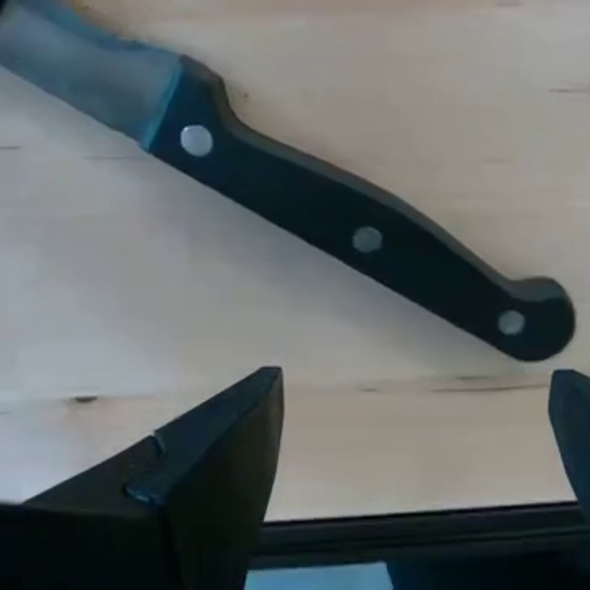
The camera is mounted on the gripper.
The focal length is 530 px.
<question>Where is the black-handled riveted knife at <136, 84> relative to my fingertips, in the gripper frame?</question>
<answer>0.054 metres left, 0.060 metres up and 0.012 metres forward</answer>
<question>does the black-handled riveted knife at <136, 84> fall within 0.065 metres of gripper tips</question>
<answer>no</answer>
